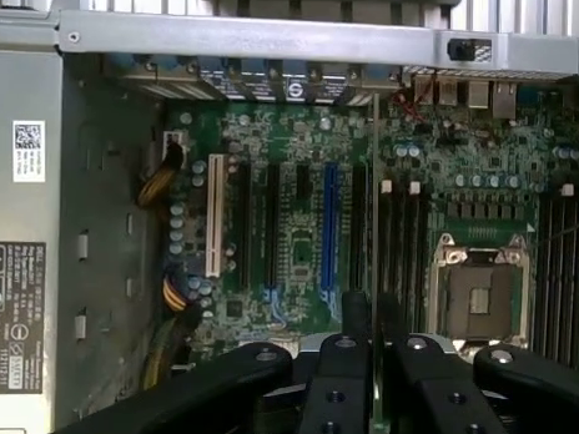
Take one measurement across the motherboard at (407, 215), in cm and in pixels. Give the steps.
Actual size ≈ 27.4 cm
Edge pixels: (167, 221), (538, 213)
Size in the image = sqrt((538 - 167)^2 + (221 - 213)^2) = 371 px
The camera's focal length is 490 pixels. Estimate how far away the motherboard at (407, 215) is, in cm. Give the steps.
Depth = focal length * actual size / size in the image = 490 * 27.4 / 371 = 36.2 cm
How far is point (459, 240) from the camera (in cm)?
36.9
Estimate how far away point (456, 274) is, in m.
0.367
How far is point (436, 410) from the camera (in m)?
0.080
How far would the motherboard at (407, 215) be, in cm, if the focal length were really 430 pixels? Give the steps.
Depth = focal length * actual size / size in the image = 430 * 27.4 / 371 = 31.8 cm
